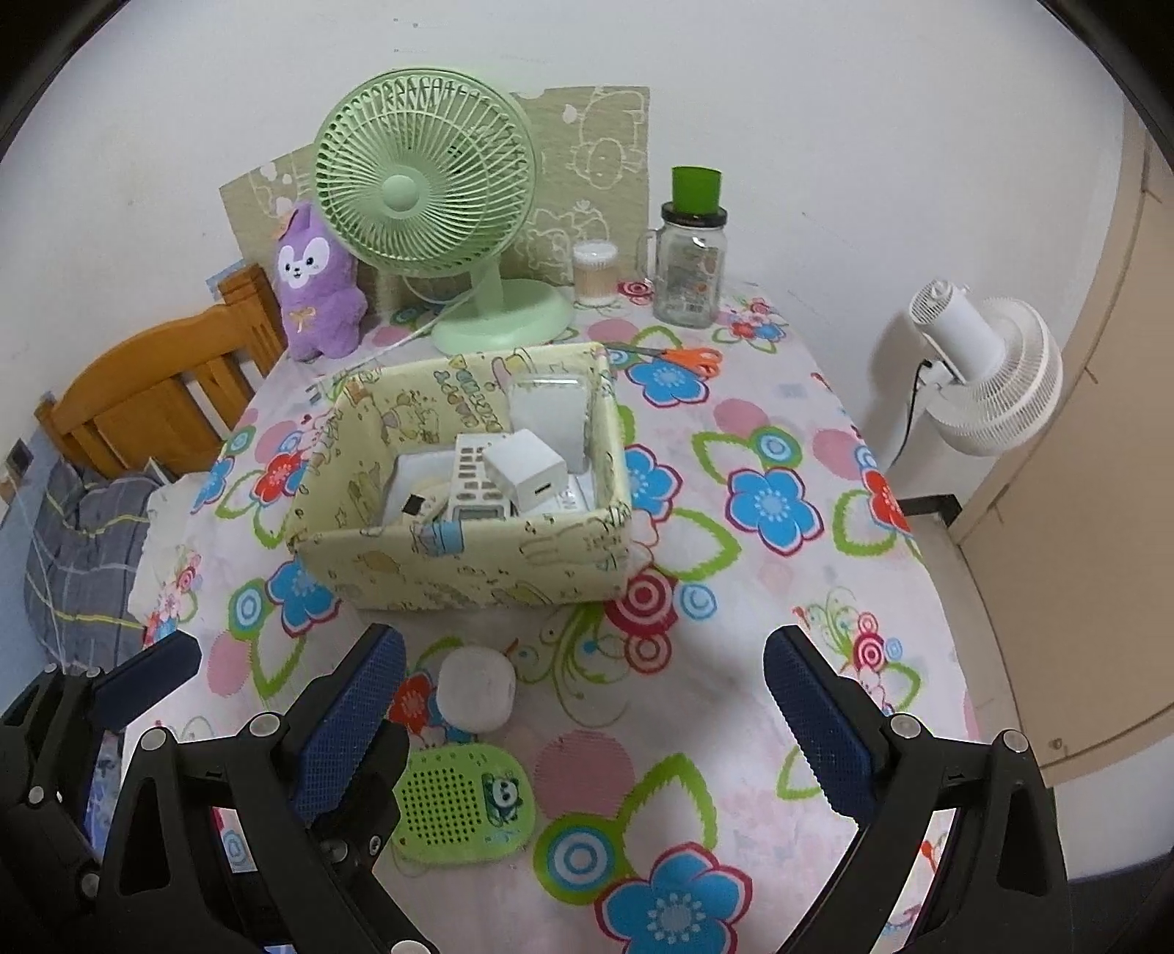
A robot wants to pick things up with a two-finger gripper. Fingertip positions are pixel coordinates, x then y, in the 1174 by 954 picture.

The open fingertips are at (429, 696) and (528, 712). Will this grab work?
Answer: Yes

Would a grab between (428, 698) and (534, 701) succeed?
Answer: Yes

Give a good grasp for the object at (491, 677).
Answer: [[431, 690], [530, 682]]

